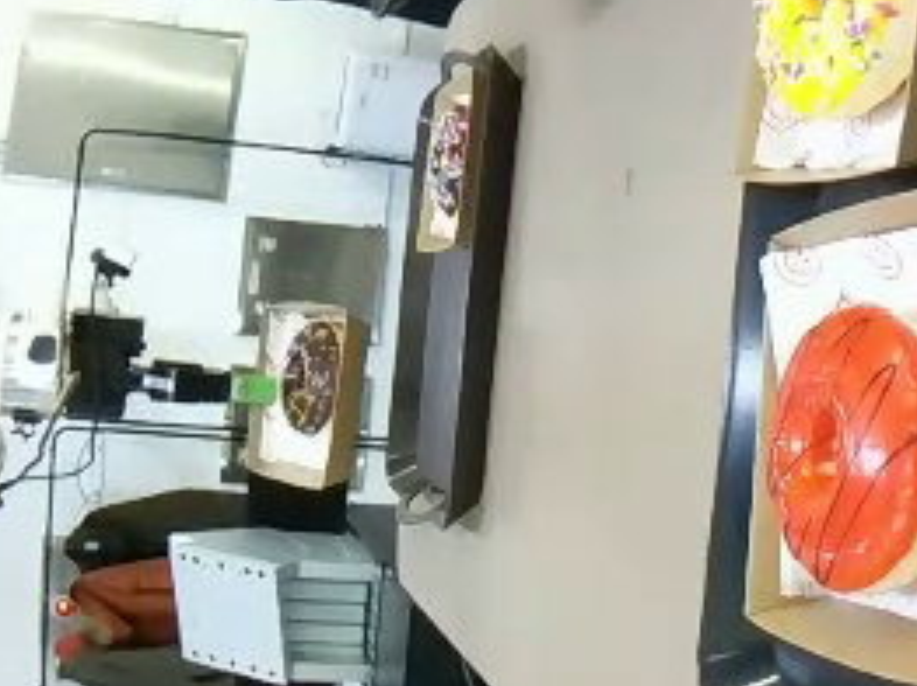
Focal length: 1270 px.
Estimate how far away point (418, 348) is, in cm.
119.3
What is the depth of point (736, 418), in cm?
51.3
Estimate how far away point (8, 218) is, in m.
4.102
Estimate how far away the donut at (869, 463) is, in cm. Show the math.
Physical span ≈ 8.9 cm
Edges: (869, 306), (869, 589)
Span in pixels = 589 - 306 = 283 px
Depth = focal length * physical span / span in pixels = 1270 * 8.9 / 283 = 39.9 cm
